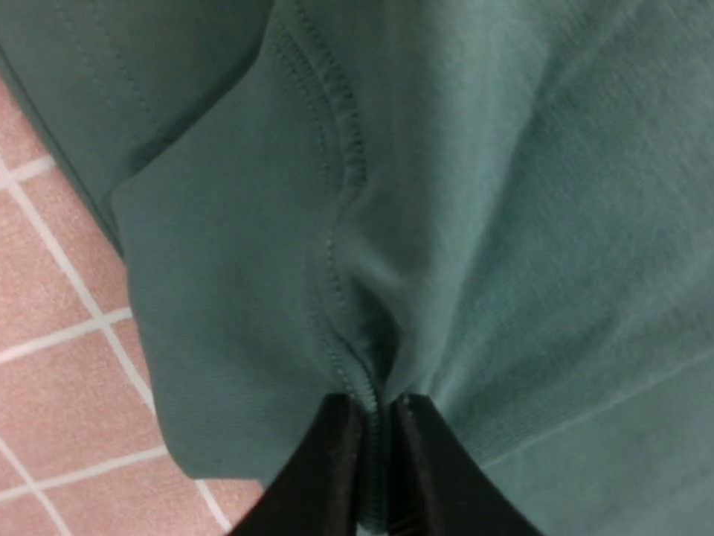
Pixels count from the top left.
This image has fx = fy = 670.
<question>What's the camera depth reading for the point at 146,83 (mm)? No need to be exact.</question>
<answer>It's 132 mm away.</answer>
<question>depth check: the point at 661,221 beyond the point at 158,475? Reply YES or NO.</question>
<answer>NO.</answer>
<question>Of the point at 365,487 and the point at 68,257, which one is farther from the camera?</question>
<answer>the point at 68,257</answer>
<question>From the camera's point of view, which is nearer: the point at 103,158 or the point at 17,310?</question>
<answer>It looks like the point at 103,158 is nearer.</answer>
